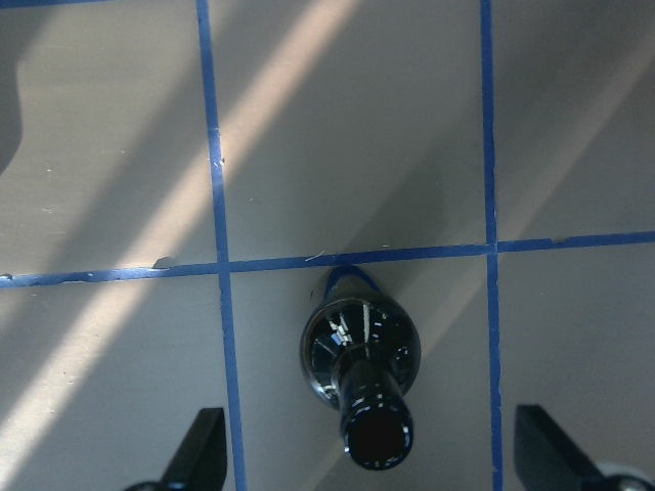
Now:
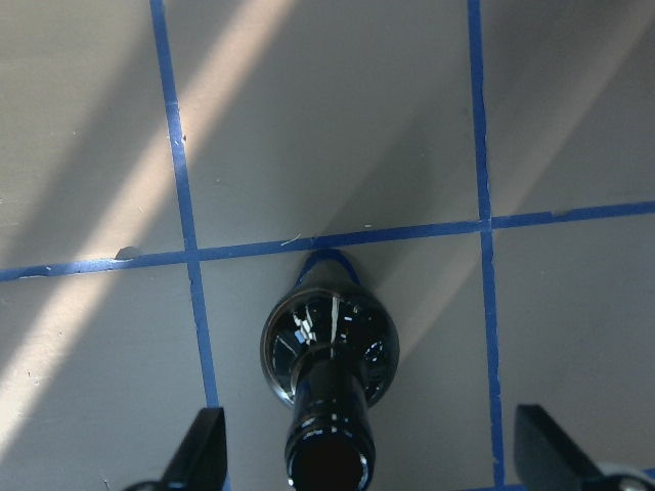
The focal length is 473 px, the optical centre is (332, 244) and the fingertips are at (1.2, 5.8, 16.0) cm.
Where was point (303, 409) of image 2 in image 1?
[351, 393]
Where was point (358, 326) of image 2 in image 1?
[387, 331]
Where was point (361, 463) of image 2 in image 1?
[404, 432]
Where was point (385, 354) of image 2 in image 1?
[409, 357]
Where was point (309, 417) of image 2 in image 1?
[358, 398]
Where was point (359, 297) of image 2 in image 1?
[387, 305]
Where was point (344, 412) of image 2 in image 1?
[388, 392]
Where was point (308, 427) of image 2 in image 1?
[358, 405]
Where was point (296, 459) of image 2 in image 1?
[350, 431]
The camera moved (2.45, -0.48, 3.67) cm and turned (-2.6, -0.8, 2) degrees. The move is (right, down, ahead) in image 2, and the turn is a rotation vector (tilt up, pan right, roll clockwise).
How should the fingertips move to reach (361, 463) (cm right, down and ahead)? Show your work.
Match in image 1: (404, 432)
Lens distortion: small
With the camera's turn undone = (404, 432) rotated by (2.6, 0.8, -2) degrees = (416, 405)
Shift in y = 405 - 463 = -58 px
Pixels from centre = 405 - 244 = 161 px
Depth = (focal length * move down - pixels from centre * move ahead) / shift = (473 * (-0.48) - 161 * 3.67) / (-58) = (-227.04 - 590.87) / (-58) = -817.91 / (-58) = 14.1 cm
Right of the camera = (x - centre x) * depth / focal length = (361 - 332) * 14.1 / 473 = 0.9 cm
Down from the camera = (y - centre y) * depth / focal length = (463 - 244) * 14.1 / 473 = 6.5 cm
From the fingertips = (right, down, depth) - fingertips = (0.9, 6.5, 14.1) - (1.2, 5.8, 16.0) = (-0.3, 0.7, -1.9) cm
If I closed now, would that point be between the fingertips? yes
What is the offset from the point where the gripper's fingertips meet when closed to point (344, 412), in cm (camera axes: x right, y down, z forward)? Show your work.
Match in image 1: (388, 392)
Lens distortion: small
With the camera's turn undone = (388, 392) rotated by (2.6, 0.8, -2) degrees = (399, 367)
Shift in x = 399 - 344 = 55 px
Pixels from centre = 399 - 332 = 67 px
Depth = (focal length * move right - pixels from centre * move ahead) / shift = (473 * 2.45 - 67 * 3.67) / 55 = (1158.85 - 245.89) / 55 = 912.96 / 55 = 16.6 cm
Right of the camera = (x - centre x) * depth / focal length = (344 - 332) * 16.6 / 473 = 0.4 cm
Down from the camera = (y - centre y) * depth / focal length = (412 - 244) * 16.6 / 473 = 5.9 cm
From the fingertips = (right, down, depth) - fingertips = (0.4, 5.9, 16.6) - (1.2, 5.8, 16.0) = (-0.8, 0.1, 0.6) cm
If I closed now, would that point be between the fingertips? maybe
